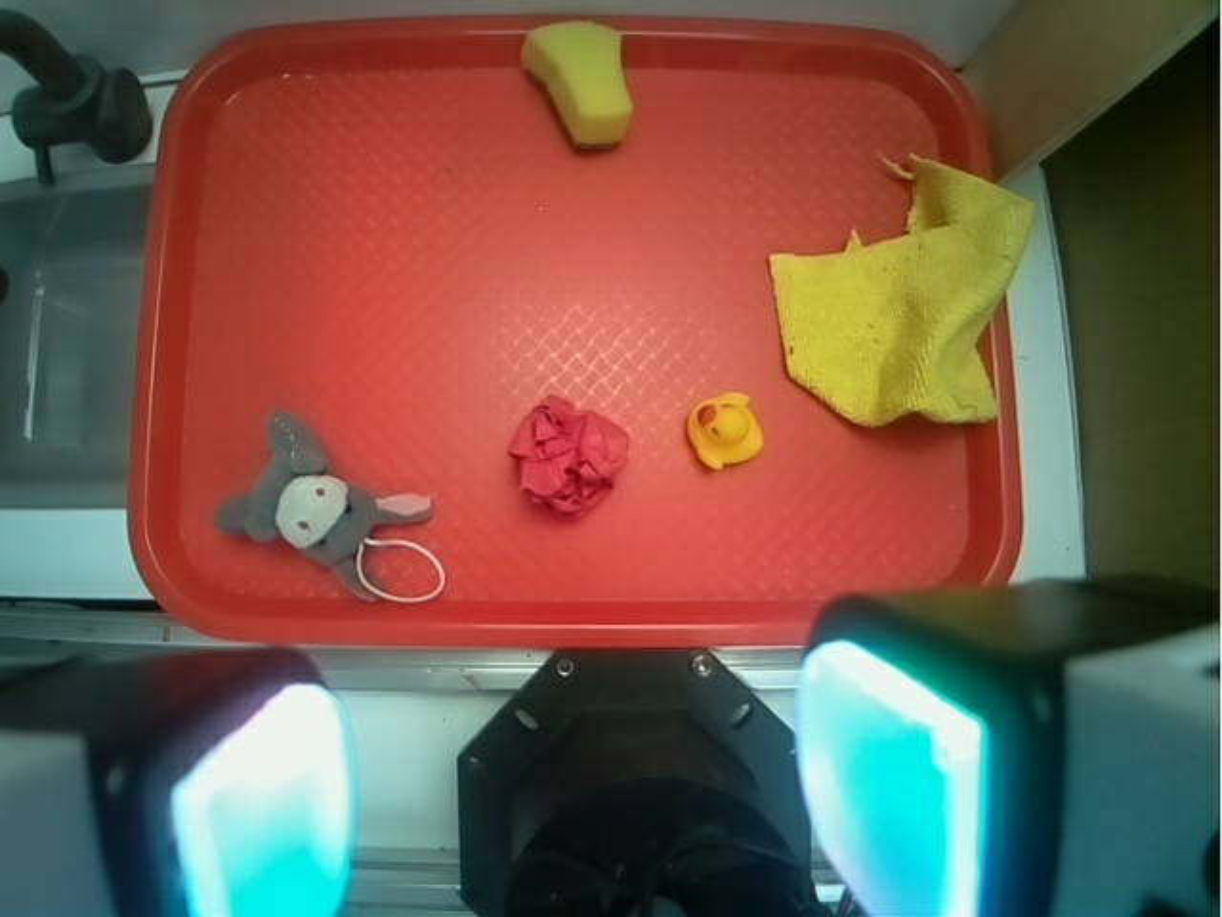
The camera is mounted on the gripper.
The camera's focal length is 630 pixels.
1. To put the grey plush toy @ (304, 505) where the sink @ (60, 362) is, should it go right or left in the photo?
left
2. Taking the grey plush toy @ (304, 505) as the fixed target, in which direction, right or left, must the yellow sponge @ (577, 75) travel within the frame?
left
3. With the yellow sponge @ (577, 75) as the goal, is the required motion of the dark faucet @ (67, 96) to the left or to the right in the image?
right
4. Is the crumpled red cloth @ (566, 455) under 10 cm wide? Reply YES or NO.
YES
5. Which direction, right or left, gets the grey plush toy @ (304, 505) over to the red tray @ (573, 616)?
right
